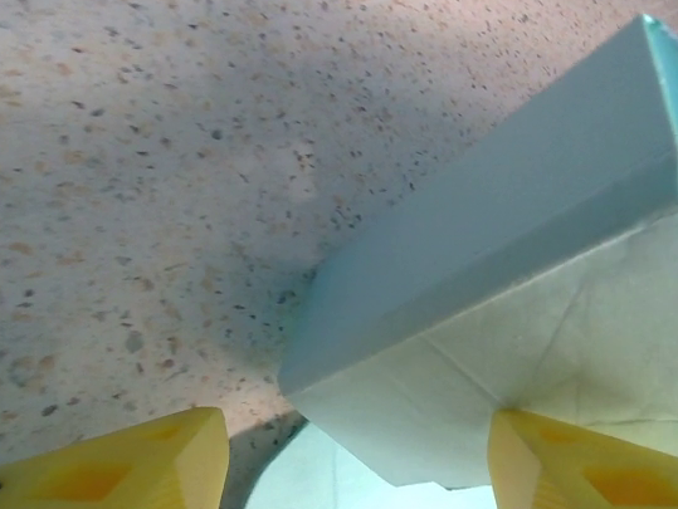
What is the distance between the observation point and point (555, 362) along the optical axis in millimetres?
78

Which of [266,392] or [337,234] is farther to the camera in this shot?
[337,234]

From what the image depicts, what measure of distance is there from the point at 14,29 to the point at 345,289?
10.1 centimetres

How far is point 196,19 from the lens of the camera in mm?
147

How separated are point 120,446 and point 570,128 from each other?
0.086 meters

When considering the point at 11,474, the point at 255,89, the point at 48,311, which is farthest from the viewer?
the point at 255,89

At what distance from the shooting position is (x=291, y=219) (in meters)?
0.154

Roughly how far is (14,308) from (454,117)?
174 millimetres

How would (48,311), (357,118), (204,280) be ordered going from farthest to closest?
(357,118)
(204,280)
(48,311)

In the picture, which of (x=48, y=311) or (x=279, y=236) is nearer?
(x=48, y=311)

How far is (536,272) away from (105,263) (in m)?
0.100

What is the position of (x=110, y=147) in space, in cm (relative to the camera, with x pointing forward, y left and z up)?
(12.6, 5.9, 2.7)

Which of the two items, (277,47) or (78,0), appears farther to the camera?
(277,47)

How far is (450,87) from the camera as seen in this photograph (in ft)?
0.701

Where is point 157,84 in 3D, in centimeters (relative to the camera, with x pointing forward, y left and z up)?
(13.7, 5.0, 4.7)

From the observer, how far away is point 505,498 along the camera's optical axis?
0.280 feet

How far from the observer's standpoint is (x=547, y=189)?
7.3 centimetres

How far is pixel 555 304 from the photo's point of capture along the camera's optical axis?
0.070 metres

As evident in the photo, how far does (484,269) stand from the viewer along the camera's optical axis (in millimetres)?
76

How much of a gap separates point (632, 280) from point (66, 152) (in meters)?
0.123

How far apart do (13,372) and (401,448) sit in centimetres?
8.7

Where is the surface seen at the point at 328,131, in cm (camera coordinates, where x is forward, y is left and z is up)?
(16.9, 0.3, 4.2)

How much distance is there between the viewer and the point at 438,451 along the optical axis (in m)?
0.109
